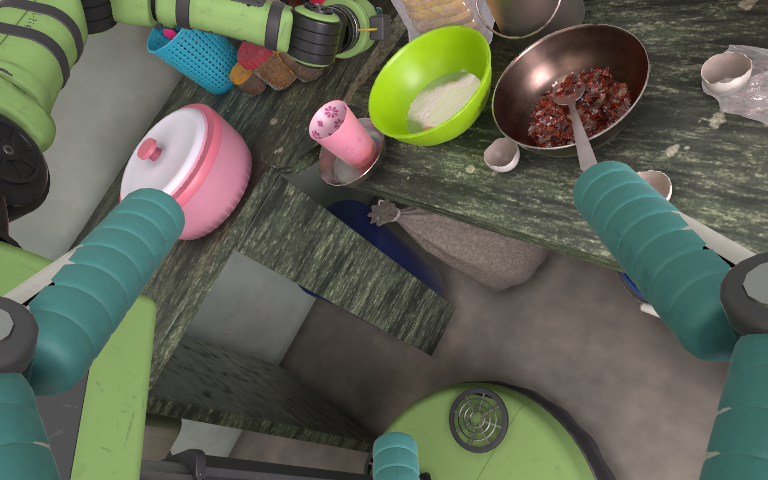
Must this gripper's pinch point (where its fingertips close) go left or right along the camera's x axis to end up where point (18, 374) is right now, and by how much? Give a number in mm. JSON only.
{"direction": "left", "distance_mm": 49}

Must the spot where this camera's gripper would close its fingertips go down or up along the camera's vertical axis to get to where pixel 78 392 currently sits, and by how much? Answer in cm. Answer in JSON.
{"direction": "down", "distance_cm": 9.1}

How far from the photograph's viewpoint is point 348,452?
1509 mm

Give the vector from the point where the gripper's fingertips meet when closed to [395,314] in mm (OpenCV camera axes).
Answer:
(30, 179, 1181)

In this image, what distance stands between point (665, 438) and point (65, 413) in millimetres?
1185

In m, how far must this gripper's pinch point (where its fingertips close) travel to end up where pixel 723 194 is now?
0.49

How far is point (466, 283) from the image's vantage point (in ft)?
5.05

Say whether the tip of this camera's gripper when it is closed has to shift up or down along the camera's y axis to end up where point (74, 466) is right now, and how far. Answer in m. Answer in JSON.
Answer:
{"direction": "down", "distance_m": 0.133}

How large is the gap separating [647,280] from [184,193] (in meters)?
0.83

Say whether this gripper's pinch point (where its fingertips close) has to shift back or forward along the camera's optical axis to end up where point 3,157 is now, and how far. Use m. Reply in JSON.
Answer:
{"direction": "forward", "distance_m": 0.253}

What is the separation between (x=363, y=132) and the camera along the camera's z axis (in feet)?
2.40

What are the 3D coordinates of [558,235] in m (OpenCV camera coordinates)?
(0.194, -0.005, 0.559)

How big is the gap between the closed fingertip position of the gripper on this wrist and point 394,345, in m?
1.49

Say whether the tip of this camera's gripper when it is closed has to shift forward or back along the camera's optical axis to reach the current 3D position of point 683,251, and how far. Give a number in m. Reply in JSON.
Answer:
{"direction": "back", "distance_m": 0.051}

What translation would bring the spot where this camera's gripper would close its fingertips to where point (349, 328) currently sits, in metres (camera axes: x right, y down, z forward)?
(-0.117, 0.285, 1.576)

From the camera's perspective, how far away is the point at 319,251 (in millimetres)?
1056

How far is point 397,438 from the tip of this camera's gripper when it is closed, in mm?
51

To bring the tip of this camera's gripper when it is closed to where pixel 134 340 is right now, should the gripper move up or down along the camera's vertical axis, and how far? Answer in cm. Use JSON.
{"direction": "down", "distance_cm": 6.6}

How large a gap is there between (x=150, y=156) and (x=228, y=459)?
1.689 feet

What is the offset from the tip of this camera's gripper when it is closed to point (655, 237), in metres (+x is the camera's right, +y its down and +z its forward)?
(0.045, -0.015, -0.045)
